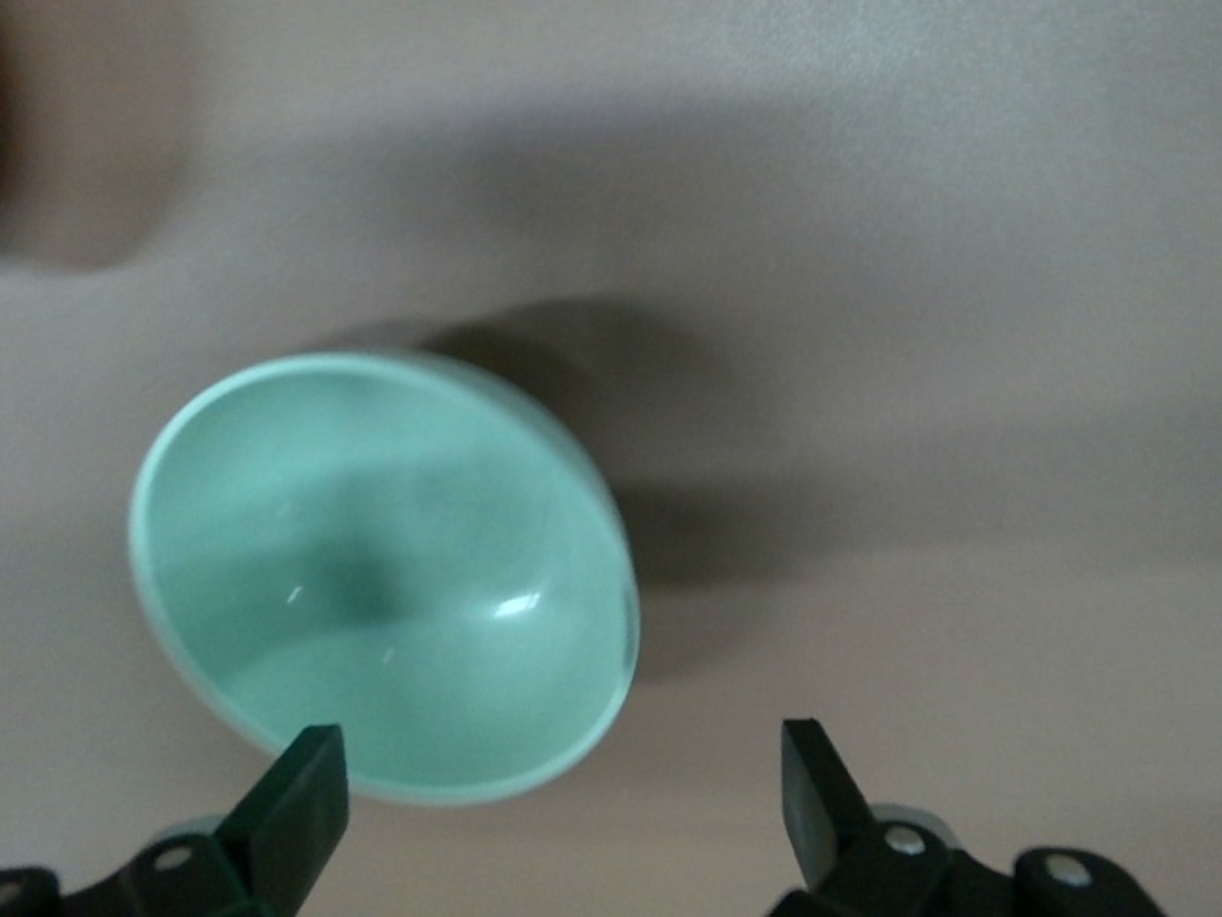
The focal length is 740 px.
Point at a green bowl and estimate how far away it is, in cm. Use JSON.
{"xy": [382, 574], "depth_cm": 23.7}
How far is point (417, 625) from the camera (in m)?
0.240
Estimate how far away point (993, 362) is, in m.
0.192
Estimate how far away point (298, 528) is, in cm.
22.6
